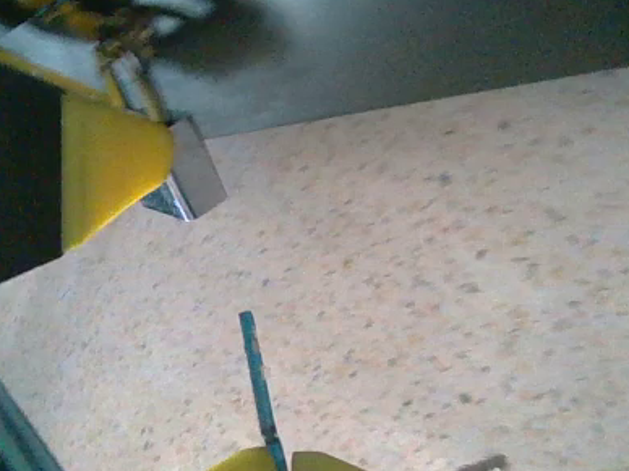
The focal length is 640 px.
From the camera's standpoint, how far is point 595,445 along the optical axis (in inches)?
7.25

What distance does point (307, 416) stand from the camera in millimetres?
260

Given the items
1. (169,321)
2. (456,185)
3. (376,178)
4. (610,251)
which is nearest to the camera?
(610,251)

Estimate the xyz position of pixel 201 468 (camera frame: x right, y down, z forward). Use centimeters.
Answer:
(-5.5, 11.4, 30.5)

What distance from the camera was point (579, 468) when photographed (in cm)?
18.7

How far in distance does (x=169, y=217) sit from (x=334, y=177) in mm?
116

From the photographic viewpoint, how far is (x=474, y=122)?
21.7 cm

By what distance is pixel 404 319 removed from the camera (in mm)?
231

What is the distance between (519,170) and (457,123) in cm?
2.9

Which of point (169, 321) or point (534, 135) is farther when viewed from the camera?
point (169, 321)

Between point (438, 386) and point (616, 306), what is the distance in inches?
2.55

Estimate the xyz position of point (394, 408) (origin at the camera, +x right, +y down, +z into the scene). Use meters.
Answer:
(0.029, 0.063, 0.231)

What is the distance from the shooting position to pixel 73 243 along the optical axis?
0.449ft

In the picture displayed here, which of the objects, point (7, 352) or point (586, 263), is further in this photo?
point (7, 352)

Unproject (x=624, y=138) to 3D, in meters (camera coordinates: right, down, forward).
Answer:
(0.088, -0.027, 0.184)

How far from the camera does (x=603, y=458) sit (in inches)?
7.19

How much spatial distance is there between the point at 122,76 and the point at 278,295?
0.447ft

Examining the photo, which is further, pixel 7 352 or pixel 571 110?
pixel 7 352

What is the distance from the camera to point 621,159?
18.4 centimetres

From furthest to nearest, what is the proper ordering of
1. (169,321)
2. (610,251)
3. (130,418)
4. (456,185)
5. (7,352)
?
(7,352) > (130,418) > (169,321) > (456,185) > (610,251)

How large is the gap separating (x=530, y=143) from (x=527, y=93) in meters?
0.016

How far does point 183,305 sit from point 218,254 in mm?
37

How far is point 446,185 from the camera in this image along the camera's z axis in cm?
22.2
